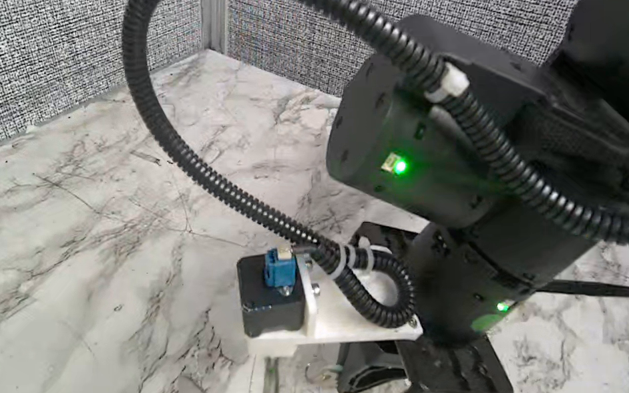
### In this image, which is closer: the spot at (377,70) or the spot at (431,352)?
the spot at (377,70)

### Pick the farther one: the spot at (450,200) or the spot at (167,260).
the spot at (167,260)

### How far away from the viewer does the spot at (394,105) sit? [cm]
roughly 16.9 centimeters

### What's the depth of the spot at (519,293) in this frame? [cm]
roughly 22.5 centimeters

